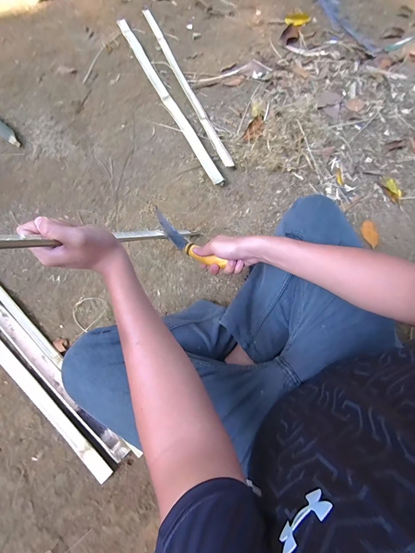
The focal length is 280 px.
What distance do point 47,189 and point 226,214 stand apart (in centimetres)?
56.0

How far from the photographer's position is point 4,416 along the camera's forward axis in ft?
2.23

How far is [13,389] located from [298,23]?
1.69m

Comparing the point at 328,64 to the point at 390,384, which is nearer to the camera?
the point at 390,384

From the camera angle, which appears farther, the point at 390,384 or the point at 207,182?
the point at 207,182

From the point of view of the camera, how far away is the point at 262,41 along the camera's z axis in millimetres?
1147

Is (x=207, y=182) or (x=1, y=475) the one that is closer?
(x=1, y=475)

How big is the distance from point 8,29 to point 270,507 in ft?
5.57

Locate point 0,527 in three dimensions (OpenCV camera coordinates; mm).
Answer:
(-446, 543, 607)

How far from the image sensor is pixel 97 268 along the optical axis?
36.9 cm

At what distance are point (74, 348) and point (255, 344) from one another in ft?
1.18

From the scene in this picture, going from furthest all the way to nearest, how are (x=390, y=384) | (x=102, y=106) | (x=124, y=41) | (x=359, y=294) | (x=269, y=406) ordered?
1. (x=124, y=41)
2. (x=102, y=106)
3. (x=269, y=406)
4. (x=359, y=294)
5. (x=390, y=384)

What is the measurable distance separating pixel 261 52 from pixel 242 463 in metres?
1.38

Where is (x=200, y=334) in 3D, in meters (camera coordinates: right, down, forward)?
(-0.014, 0.123, 0.591)

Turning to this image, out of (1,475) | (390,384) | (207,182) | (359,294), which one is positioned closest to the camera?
(390,384)

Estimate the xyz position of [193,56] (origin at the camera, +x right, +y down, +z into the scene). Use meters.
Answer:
(-0.055, -0.893, 1.138)

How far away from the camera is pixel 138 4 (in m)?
1.24

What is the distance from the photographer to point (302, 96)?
1.01 metres

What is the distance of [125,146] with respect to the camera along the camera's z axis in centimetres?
93.7

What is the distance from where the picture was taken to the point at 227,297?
774 mm

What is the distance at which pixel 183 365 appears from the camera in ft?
1.15

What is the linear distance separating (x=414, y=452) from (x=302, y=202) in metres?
0.53

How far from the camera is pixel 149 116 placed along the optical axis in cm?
99.2
